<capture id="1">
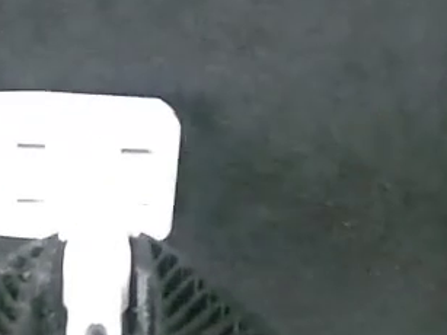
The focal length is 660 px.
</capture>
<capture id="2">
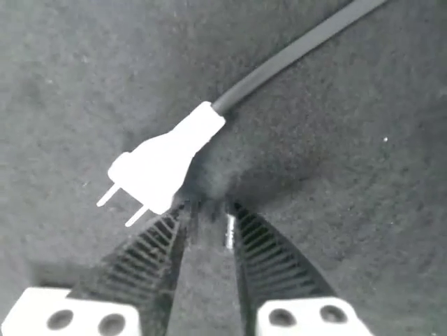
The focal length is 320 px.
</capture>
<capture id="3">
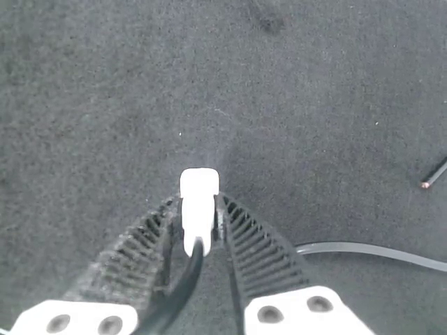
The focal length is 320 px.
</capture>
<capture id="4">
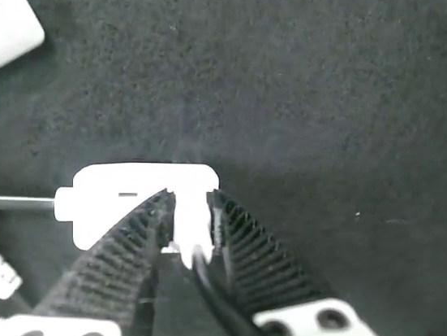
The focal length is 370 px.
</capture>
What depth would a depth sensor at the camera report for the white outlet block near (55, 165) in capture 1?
Looks like 13.7 cm.
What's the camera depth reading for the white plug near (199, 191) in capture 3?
12.6 cm, roughly.
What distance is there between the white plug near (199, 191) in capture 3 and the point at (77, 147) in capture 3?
My estimate is 7.1 cm.
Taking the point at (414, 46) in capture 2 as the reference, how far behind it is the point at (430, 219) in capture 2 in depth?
It's 2.7 cm farther away.
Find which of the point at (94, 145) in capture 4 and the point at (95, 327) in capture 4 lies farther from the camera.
I think the point at (94, 145) in capture 4.
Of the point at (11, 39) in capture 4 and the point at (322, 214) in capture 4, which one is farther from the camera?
It would be the point at (322, 214) in capture 4.
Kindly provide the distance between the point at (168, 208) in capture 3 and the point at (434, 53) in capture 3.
They're about 17.7 cm apart.
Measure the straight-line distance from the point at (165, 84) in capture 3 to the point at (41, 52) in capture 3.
Around 6.1 cm, point to point.
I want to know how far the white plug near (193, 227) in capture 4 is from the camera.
That's 12.3 cm.
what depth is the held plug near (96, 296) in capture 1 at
Approximately 11.9 cm.
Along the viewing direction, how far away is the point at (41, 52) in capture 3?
I'd say 15.6 cm.
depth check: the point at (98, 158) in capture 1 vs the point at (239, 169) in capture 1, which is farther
It would be the point at (239, 169) in capture 1.
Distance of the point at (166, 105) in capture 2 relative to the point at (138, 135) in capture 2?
I'd say 1.6 cm.
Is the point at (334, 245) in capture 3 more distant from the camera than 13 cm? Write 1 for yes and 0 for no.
1
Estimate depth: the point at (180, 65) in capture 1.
Close to 15.4 cm.
